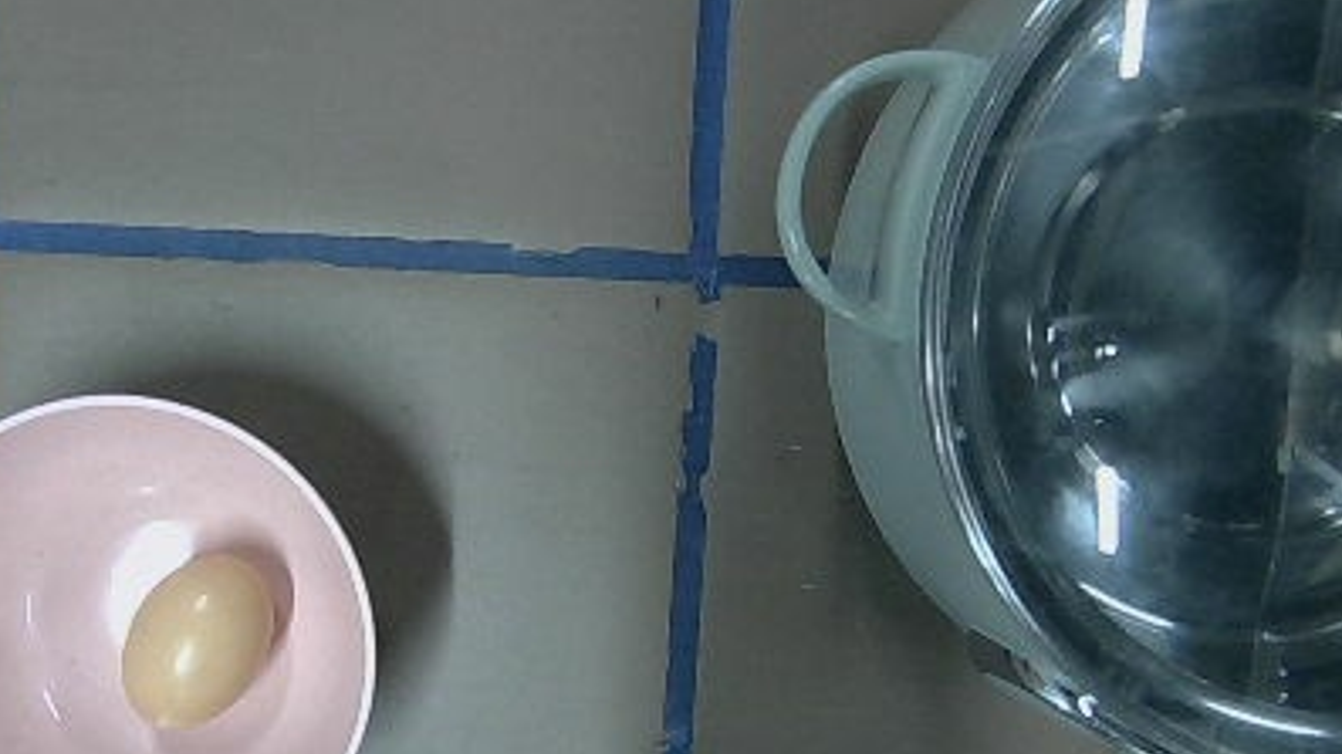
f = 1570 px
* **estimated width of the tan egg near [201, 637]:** 57 mm
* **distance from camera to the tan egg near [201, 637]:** 488 mm
